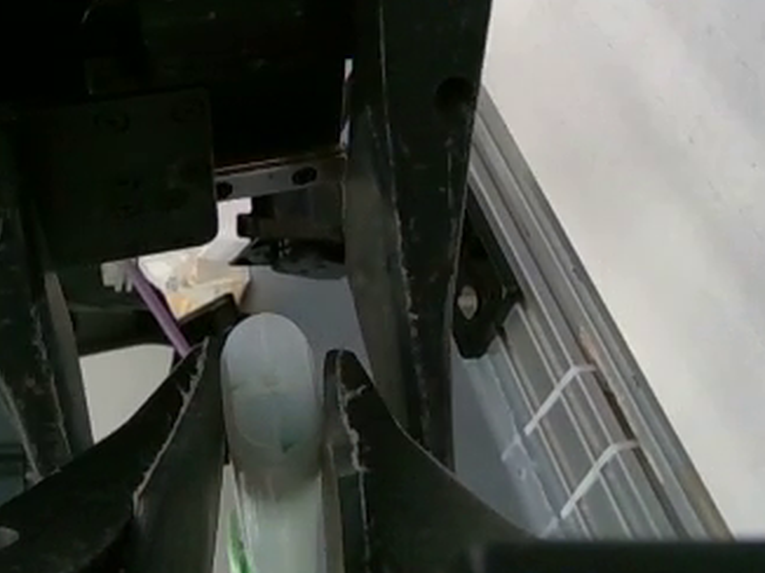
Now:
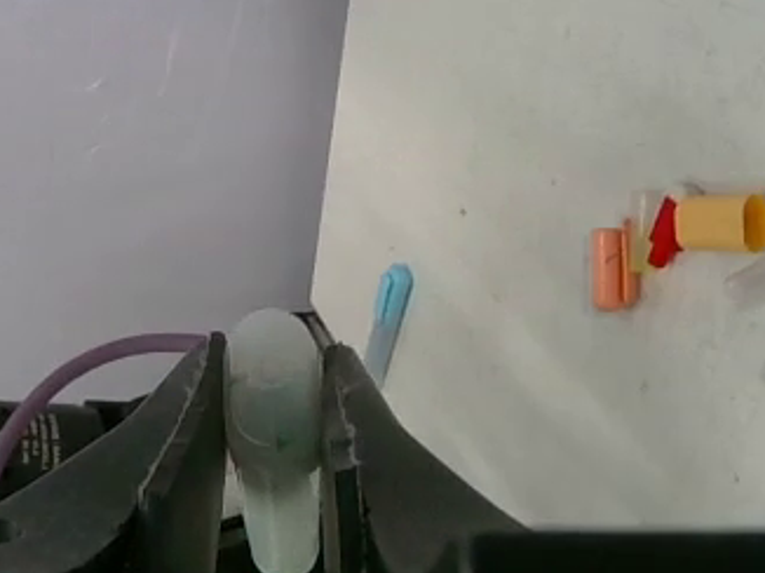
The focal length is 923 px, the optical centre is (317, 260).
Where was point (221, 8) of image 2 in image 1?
out of view
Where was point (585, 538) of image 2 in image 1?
on the gripper
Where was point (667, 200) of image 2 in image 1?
out of view
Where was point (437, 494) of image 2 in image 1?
on the gripper
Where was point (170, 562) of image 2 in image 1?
on the gripper
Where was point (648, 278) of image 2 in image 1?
out of view
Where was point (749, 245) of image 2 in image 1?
out of view
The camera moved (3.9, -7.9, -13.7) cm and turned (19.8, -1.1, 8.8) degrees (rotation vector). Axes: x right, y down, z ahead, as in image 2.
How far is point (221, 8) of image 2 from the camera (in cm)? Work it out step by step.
Same point in image 1: out of view, so can't triangulate
Depth ≈ 80.0 cm
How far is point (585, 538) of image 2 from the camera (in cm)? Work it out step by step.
Same point in image 1: it moves with the camera, so can't triangulate
Depth ≈ 3.5 cm
